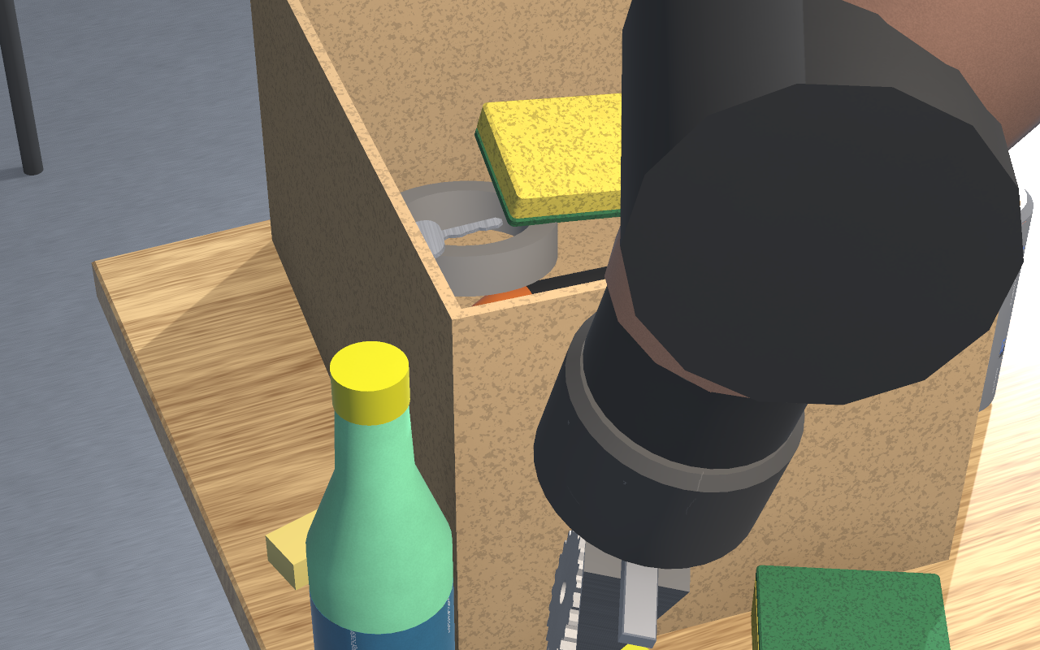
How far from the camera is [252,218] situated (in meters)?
2.658

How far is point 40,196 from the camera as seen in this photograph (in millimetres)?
2698

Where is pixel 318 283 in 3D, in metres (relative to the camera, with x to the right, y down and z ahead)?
(-0.111, -0.023, 1.061)

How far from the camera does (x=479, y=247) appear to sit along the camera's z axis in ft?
3.431

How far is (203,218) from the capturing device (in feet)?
8.723

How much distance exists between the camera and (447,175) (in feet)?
3.932

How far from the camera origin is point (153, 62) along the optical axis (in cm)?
298.6

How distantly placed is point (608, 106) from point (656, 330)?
0.600 meters

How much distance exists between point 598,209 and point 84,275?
1602 millimetres

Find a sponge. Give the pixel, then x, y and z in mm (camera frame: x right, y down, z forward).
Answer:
[554, 157], at (19, -93, 1070)

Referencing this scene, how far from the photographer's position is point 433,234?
1043 mm

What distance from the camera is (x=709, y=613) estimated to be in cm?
93.9

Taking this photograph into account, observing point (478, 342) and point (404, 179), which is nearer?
point (478, 342)

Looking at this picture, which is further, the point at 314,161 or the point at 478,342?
the point at 314,161

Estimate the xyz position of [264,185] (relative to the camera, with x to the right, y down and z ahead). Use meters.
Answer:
(-0.361, -0.197, 2.722)

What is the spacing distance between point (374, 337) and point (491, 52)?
0.923 feet

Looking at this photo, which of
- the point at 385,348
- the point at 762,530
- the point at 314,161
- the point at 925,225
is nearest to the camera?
the point at 925,225

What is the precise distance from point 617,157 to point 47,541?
1.276 metres
